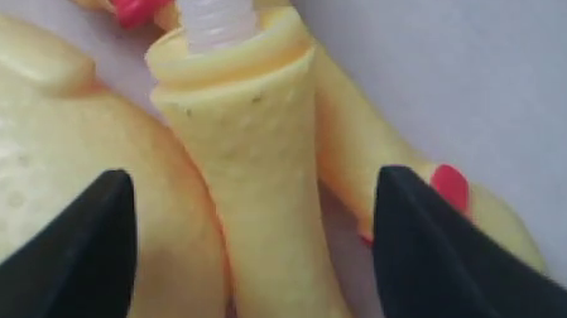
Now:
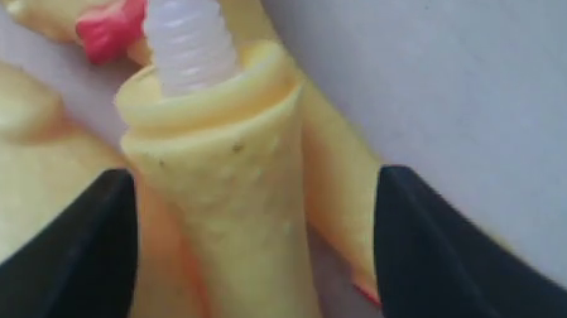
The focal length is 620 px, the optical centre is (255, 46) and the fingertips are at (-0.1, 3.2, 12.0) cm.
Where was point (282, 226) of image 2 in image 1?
[295, 175]
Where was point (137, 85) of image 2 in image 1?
[165, 44]
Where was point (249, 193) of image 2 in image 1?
[266, 141]
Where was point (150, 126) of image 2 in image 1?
[179, 80]
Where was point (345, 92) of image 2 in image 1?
[354, 63]
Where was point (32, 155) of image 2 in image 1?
[70, 109]
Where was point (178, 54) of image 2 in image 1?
[205, 15]
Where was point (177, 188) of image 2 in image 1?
[201, 136]
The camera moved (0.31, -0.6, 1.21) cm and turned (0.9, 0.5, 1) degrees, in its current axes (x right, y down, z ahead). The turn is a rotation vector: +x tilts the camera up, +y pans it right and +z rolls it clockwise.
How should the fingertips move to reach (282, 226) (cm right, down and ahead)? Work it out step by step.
Same point in image 1: (295, 175)
Lens distortion: small
Corrected for the turn = (295, 175) rotated by (-0.9, -0.5, -1) degrees = (292, 184)
Shift in y = 184 − 226 = -42 px
Pixels from centre = 184 − 46 = 138 px
Depth = (focal length × move down − pixels from centre × move ahead) / shift = (620 × (-0.6) − 138 × 1.21) / (-42) = (-372 − 166.98) / (-42) = -538.98 / (-42) = 12.8 cm
Right of the camera = (x − centre x) × depth / focal length = (282 − 255) × 12.8 / 620 = 0.6 cm
Down from the camera = (y − centre y) × depth / focal length = (226 − 46) × 12.8 / 620 = 3.7 cm
From the fingertips = (right, down, depth) − fingertips = (0.6, 3.7, 12.8) − (-0.1, 3.2, 12.0) = (0.7, 0.5, 0.8) cm
Would the fingertips close on that exact spot? maybe
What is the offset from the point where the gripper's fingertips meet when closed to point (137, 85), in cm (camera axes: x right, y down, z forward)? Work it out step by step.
Same point in image 1: (165, 44)
Lens distortion: small
Corrected for the turn = (165, 44) rotated by (-0.9, -0.5, -1) degrees = (160, 55)
Shift in y = 55 − 85 = -30 px
Pixels from centre = 55 − 46 = 9 px
Depth = (focal length × move down − pixels from centre × move ahead) / shift = (620 × (-0.6) − 9 × 1.21) / (-30) = (-372 − 10.89) / (-30) = -382.89 / (-30) = 12.8 cm
Right of the camera = (x − centre x) × depth / focal length = (137 − 255) × 12.8 / 620 = -2.4 cm
Down from the camera = (y − centre y) × depth / focal length = (85 − 46) × 12.8 / 620 = 0.8 cm
From the fingertips = (right, down, depth) − fingertips = (-2.4, 0.8, 12.8) − (-0.1, 3.2, 12.0) = (-2.3, -2.4, 0.8) cm
Would the fingertips close on that exact spot? no
